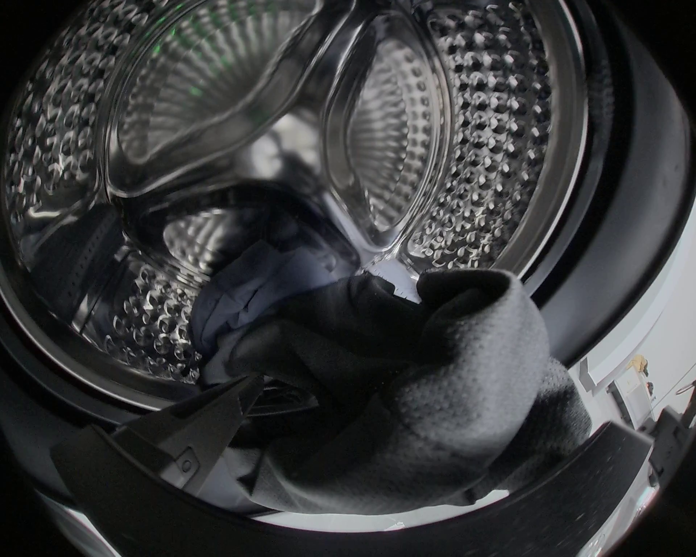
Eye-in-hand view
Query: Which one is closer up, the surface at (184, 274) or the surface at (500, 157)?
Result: surface at (500, 157)
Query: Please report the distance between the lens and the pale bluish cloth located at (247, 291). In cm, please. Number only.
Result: 21.9
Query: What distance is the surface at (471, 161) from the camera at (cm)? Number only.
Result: 21.4
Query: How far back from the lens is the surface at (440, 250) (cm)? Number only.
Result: 29.9
